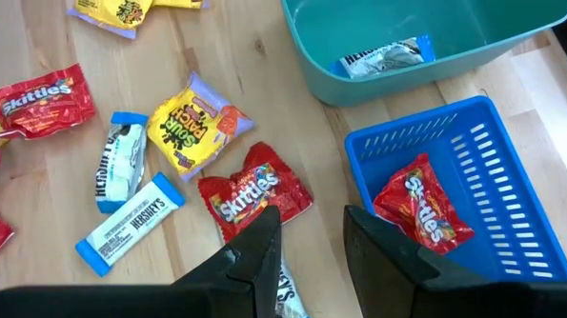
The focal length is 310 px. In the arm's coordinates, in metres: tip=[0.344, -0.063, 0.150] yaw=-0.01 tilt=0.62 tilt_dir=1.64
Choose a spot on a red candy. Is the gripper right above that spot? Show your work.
Red candy: pixel (425, 214)
Where the gripper would land: (313, 240)
Error right in the picture: about 0.091 m
Error up in the picture: about 0.020 m
Picture right, in the arm's axes = (cos(yaw), sin(yaw)) = (cos(-0.01), sin(-0.01)) = (1.000, -0.010)
Picture up, in the arm's axes = (-sin(yaw), cos(yaw)) = (0.010, 1.000)
Move = error right * picture right + error up * picture up = 0.091 * (1.000, -0.010) + 0.020 * (0.010, 1.000) = (0.091, 0.019) m
Goal = tip + move = (0.344, -0.063) + (0.091, 0.019) = (0.435, -0.044) m
Length of the move = sqrt(0.091^2 + 0.019^2) = 0.093 m
Lined up (within 0.02 m)? 0.093 >= 0.02, so no
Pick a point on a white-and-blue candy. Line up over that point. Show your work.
White-and-blue candy: pixel (382, 57)
Where the gripper would land: (313, 240)
Error right in the picture: about 0.061 m
Error up in the picture: about 0.152 m
Picture right, in the arm's axes = (cos(yaw), sin(yaw)) = (cos(-0.01), sin(-0.01)) = (1.000, -0.010)
Picture up, in the arm's axes = (-sin(yaw), cos(yaw)) = (0.010, 1.000)
Move = error right * picture right + error up * picture up = 0.061 * (1.000, -0.010) + 0.152 * (0.010, 1.000) = (0.063, 0.151) m
Goal = tip + move = (0.344, -0.063) + (0.063, 0.151) = (0.407, 0.088) m
Length of the move = sqrt(0.063^2 + 0.151^2) = 0.164 m
Lined up to begin with (within 0.02 m)? 0.164 >= 0.02, so no
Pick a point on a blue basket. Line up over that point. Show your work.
Blue basket: pixel (502, 181)
Where the gripper would land: (313, 240)
Error right in the picture: about 0.140 m
Error up in the picture: about 0.041 m
Picture right, in the arm's axes = (cos(yaw), sin(yaw)) = (cos(-0.01), sin(-0.01)) = (1.000, -0.010)
Picture up, in the arm's axes = (-sin(yaw), cos(yaw)) = (0.010, 1.000)
Move = error right * picture right + error up * picture up = 0.140 * (1.000, -0.010) + 0.041 * (0.010, 1.000) = (0.140, 0.040) m
Goal = tip + move = (0.344, -0.063) + (0.140, 0.040) = (0.484, -0.023) m
Length of the move = sqrt(0.140^2 + 0.040^2) = 0.146 m
Lined up to begin with (within 0.02 m)? 0.146 >= 0.02, so no
